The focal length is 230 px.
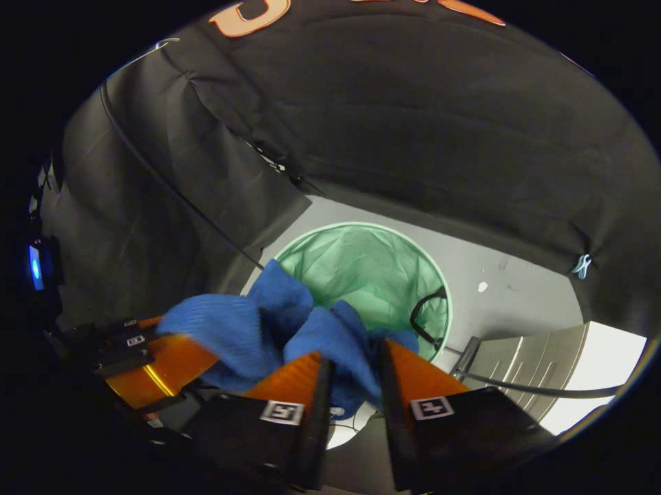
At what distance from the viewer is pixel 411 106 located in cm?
39.9

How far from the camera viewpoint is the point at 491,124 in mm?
325

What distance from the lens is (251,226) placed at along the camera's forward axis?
2.849 feet

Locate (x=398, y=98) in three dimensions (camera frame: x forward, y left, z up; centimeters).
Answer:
(39.3, -15.1, 40.7)

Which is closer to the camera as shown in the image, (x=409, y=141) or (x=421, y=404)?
(x=421, y=404)

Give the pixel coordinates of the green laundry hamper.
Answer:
[374,268]

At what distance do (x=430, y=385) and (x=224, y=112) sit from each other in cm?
108.6

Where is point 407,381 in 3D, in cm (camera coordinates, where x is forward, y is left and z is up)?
(8.7, -3.8, -7.7)

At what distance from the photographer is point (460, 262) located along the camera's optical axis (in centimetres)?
61.6

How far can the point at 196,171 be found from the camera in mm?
582

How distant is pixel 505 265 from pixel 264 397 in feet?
2.53

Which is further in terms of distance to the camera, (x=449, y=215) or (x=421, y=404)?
(x=449, y=215)

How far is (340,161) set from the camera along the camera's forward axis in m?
0.72

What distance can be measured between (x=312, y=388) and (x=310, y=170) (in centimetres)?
88.3

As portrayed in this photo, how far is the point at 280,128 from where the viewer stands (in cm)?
69.1

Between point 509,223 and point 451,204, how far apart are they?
0.709ft

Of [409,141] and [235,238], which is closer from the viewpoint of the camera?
[409,141]

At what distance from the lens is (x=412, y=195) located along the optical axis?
2.278ft
